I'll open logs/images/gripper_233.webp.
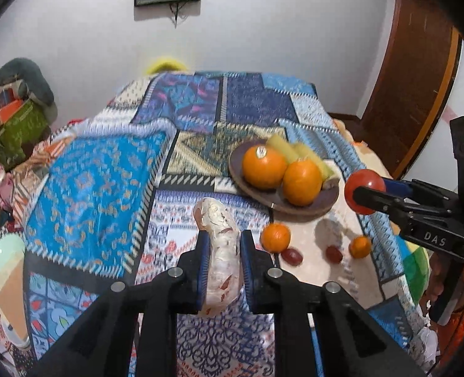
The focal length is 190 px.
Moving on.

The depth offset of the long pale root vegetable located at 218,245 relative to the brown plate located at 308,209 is -13.0 cm.
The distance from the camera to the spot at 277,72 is 126.4 cm.
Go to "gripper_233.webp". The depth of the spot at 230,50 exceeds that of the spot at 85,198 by 84.5 cm.
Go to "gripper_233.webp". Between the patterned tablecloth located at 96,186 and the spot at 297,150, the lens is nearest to the patterned tablecloth located at 96,186.
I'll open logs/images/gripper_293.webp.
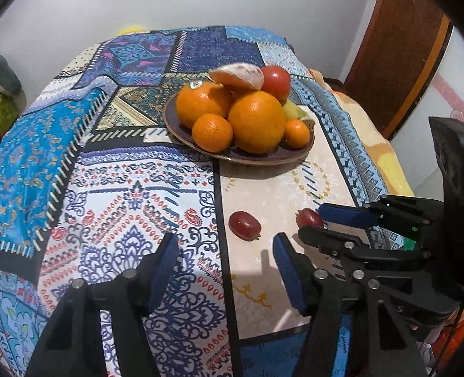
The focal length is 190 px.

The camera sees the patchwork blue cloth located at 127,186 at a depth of 16.4 cm.
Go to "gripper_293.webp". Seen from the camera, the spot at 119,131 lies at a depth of 19.9 cm.
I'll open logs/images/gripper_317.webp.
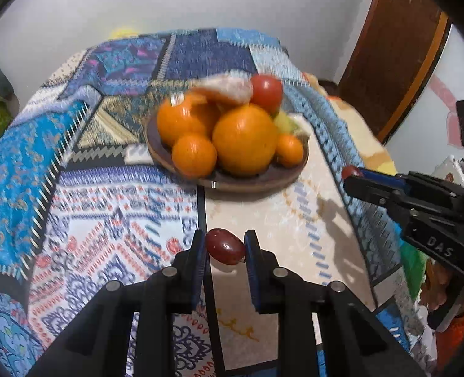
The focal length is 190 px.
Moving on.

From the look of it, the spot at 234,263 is 12.4 cm from the camera.
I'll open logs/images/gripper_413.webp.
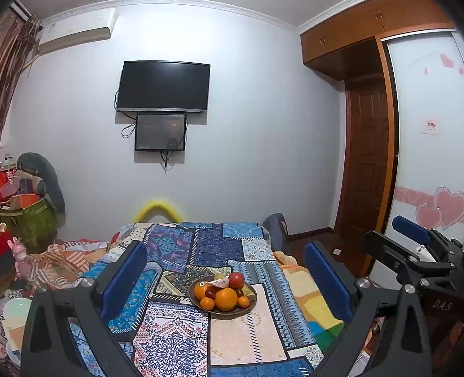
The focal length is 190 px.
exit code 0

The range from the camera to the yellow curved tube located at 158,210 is 147.9 cm.
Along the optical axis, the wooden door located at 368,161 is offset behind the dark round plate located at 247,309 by 129.4 cm.
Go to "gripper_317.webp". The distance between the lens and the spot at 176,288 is 7.4 cm.
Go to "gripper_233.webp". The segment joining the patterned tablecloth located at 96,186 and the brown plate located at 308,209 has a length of 30.3 cm.
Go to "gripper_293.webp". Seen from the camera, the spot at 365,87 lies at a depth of 142.7 cm.
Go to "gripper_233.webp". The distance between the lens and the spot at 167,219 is 23.9 cm.
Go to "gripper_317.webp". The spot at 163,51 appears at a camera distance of 34.3 cm.
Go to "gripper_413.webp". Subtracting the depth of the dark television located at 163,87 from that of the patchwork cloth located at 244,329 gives -88.6 cm.
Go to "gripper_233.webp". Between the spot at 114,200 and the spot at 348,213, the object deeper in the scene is the spot at 348,213.
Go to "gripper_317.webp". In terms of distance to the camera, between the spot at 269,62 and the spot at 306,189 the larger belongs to the spot at 269,62.
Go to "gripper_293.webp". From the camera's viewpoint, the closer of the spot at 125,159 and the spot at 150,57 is the spot at 125,159.
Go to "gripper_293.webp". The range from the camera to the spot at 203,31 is 40.8 cm.
